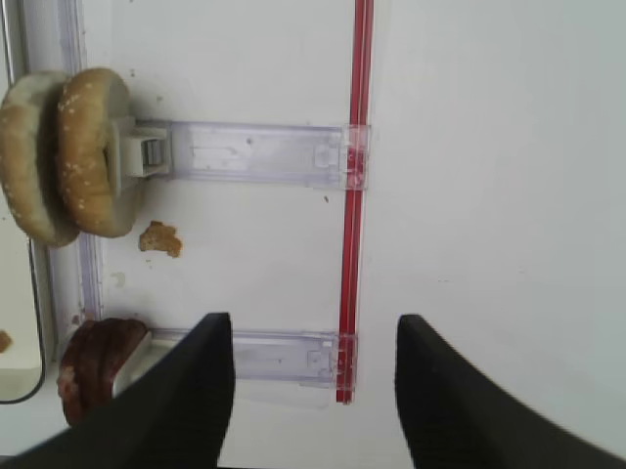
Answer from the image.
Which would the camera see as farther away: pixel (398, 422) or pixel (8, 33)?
Pixel (398, 422)

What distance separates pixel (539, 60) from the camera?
267 mm

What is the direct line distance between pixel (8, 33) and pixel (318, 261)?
216 mm

